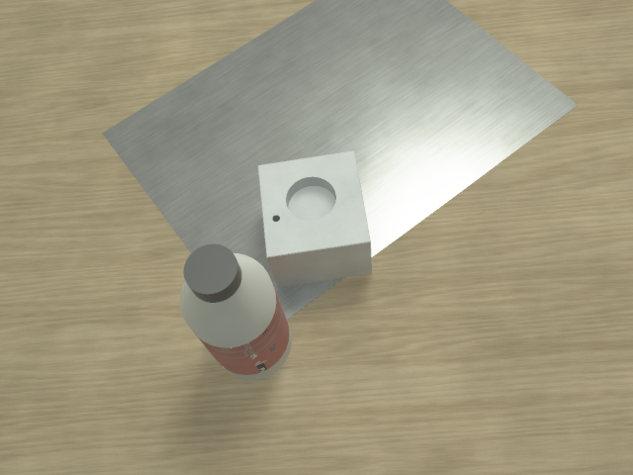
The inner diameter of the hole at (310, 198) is 1.4 in.
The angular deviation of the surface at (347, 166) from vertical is 90°.
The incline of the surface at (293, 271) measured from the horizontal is 90°.
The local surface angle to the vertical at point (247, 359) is 0°.
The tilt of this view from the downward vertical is 27°.
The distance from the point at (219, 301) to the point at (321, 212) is 5.3 in.
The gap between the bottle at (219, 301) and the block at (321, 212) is 0.7 in.
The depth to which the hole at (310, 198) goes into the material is 0.5 in.
